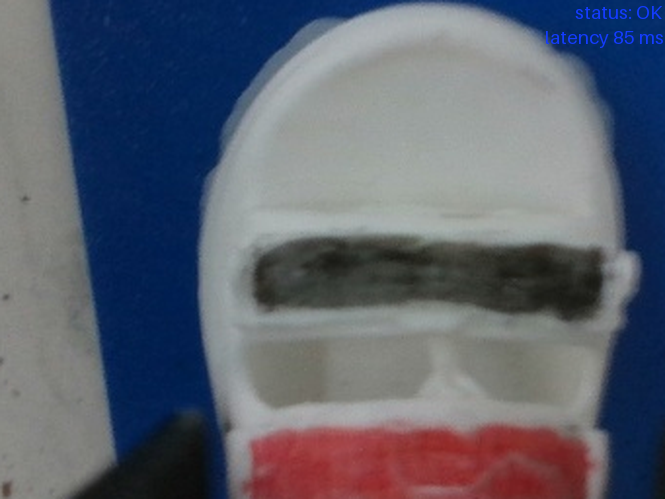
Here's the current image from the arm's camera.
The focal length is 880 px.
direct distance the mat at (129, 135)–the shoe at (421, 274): 0.050 m
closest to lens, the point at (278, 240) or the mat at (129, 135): the point at (278, 240)
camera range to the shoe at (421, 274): 0.100 m
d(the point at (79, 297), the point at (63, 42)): 0.036 m
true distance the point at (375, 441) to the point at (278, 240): 0.025 m
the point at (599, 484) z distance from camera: 0.139 m
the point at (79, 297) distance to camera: 0.131 m
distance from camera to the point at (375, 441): 0.096 m
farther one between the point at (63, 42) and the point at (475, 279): the point at (63, 42)
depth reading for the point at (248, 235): 0.104 m
